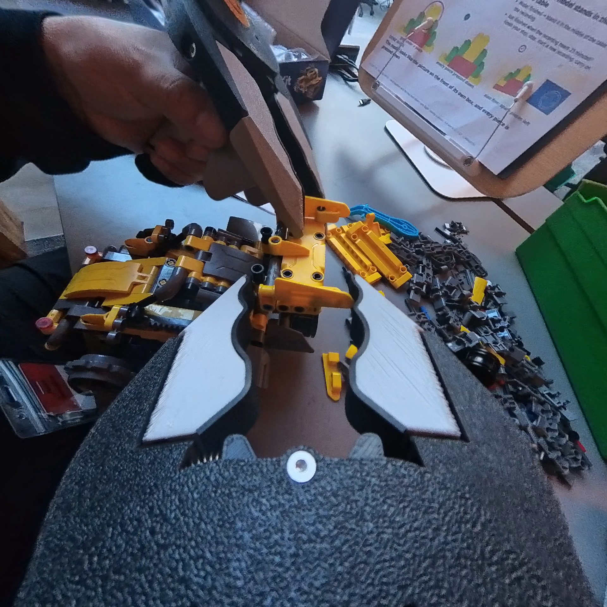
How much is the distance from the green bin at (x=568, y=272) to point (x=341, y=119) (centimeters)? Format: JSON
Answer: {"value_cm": 42.4}
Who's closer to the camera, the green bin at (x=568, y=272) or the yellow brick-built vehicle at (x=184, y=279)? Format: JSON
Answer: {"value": "yellow brick-built vehicle"}
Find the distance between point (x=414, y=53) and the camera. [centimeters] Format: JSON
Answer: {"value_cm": 36.1}
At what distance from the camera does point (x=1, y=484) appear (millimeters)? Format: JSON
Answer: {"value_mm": 160}
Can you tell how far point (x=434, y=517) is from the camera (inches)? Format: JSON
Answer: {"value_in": 1.8}
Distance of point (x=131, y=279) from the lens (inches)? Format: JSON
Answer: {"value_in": 5.7}
